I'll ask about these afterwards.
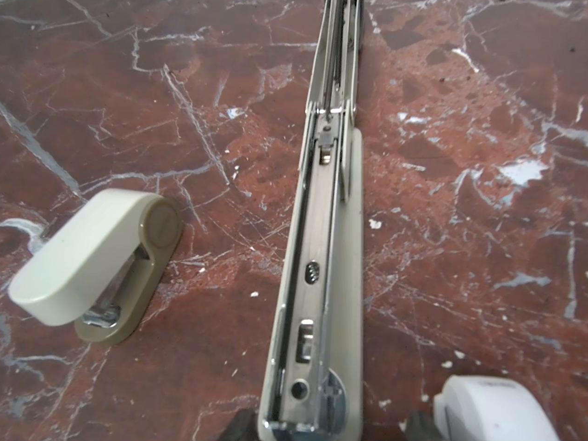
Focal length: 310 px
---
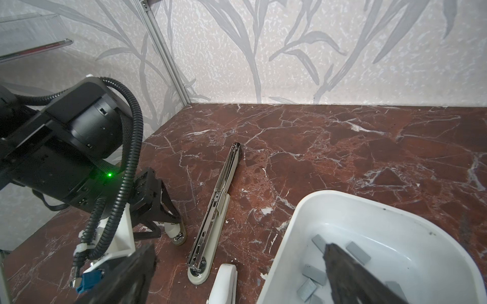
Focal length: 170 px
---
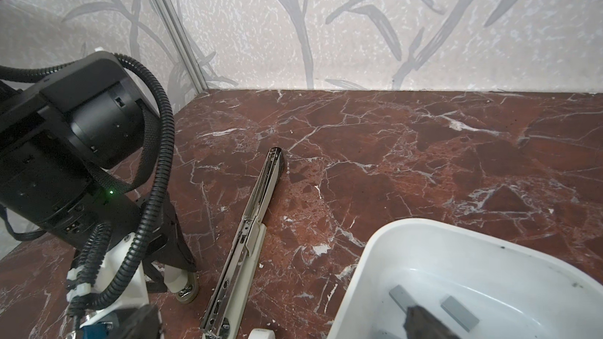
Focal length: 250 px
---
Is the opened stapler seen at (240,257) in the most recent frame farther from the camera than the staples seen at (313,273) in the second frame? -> yes
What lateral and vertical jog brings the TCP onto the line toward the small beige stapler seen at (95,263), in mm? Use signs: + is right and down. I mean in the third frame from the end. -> -87, -28
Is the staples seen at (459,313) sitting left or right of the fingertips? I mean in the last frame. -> right
